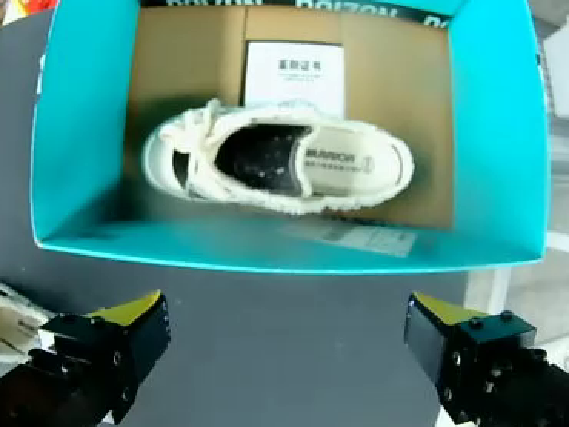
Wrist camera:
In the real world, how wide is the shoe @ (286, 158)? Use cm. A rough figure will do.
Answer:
The estimated width of the shoe @ (286, 158) is 9 cm.
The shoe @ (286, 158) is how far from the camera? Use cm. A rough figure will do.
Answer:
The z-distance from the camera to the shoe @ (286, 158) is 26 cm.
